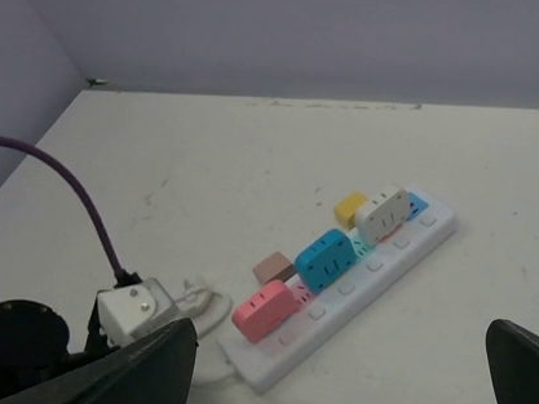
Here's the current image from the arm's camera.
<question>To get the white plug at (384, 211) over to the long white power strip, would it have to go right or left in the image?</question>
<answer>Left.</answer>
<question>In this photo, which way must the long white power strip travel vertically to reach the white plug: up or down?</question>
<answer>Up.</answer>
